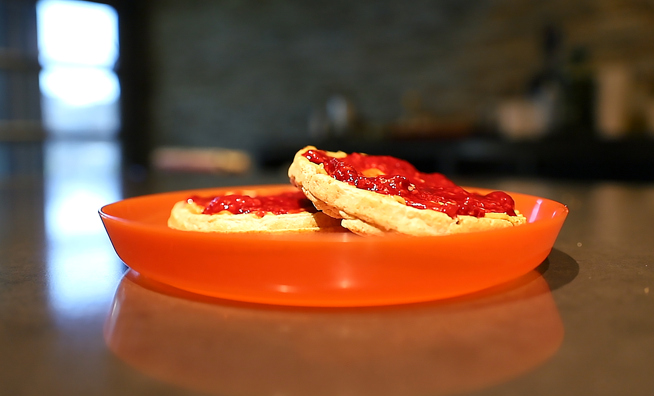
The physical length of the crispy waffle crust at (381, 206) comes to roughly 10.4 cm.
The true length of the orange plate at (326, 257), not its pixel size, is 16.0 cm.
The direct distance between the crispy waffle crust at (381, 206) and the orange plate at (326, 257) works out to 5.6 cm.
